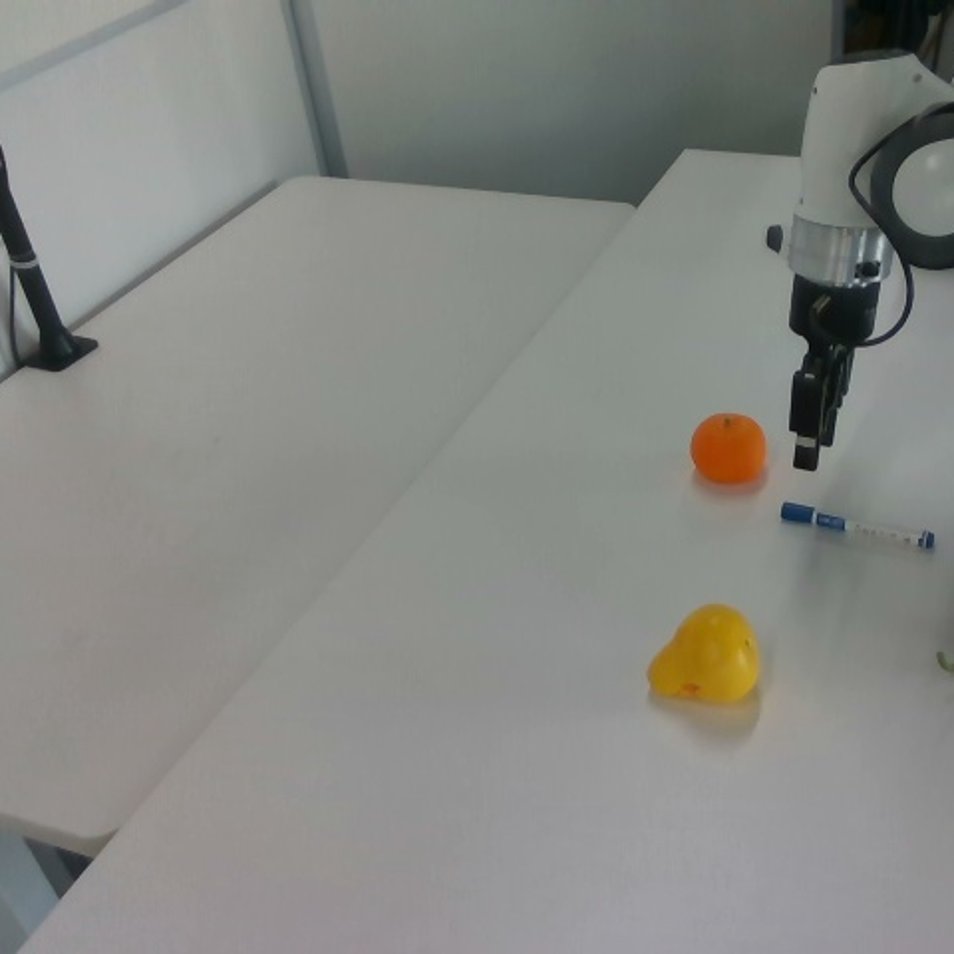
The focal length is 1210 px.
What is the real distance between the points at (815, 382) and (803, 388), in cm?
1.2
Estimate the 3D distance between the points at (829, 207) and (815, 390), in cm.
15.1
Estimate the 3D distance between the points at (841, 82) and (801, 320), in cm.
19.9
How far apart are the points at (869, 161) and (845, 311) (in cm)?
12.6
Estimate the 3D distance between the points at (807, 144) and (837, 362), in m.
0.190
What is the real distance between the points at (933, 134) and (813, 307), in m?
0.202
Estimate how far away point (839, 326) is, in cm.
102.7
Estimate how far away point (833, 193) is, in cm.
98.0
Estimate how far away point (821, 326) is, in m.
1.030
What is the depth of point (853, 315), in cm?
102.4
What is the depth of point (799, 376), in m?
1.025
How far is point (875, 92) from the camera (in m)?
0.940
